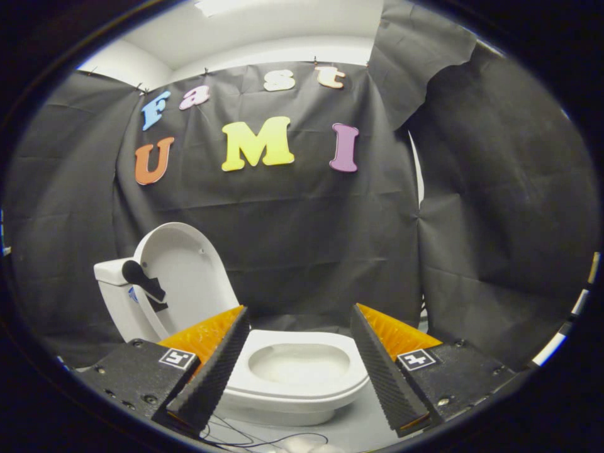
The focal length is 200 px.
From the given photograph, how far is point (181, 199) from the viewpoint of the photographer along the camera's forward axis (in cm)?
105.7

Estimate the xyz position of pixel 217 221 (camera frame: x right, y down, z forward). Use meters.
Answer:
(-0.482, -0.032, 1.086)

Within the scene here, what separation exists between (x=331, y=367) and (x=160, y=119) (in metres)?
1.851

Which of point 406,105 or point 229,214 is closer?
point 406,105

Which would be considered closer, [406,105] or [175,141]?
[406,105]

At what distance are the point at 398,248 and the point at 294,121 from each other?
1002mm

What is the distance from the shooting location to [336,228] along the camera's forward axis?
3.650ft

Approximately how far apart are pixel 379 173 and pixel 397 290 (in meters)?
0.766

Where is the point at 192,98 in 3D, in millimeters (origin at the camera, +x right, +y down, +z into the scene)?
(-781, -1051, 986)

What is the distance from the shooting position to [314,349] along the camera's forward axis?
0.486 meters

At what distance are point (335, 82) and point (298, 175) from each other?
0.804 m

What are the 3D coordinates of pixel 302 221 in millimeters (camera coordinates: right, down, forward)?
(2, -33, 1101)

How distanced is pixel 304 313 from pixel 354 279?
404 mm

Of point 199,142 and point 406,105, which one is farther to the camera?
point 199,142

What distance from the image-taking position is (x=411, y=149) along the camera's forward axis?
0.887m

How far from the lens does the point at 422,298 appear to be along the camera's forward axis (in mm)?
950

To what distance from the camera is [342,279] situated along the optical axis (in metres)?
1.148

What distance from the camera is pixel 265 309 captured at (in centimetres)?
116.9

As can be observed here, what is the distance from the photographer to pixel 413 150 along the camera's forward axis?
884 mm

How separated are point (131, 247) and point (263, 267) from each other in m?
0.980

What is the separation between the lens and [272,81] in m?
0.990
